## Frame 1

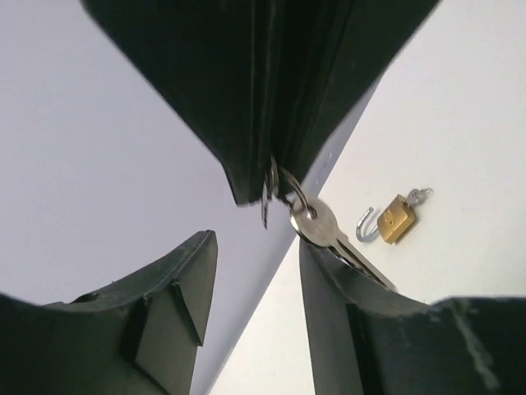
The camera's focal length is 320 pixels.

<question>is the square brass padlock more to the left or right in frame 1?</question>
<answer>right</answer>
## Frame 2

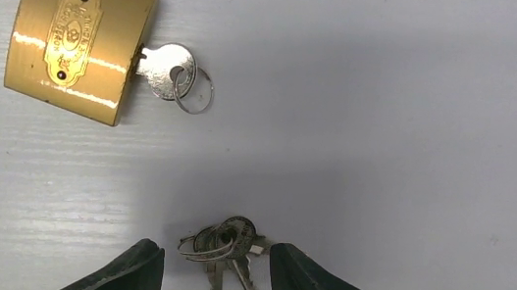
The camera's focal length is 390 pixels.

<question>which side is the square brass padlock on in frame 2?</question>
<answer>left</answer>
